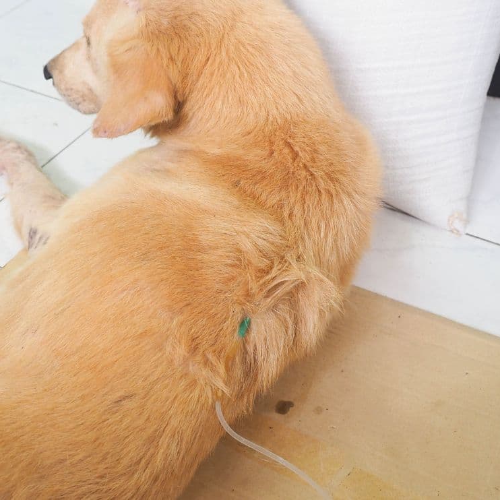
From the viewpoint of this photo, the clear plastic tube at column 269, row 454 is 1145 mm away.
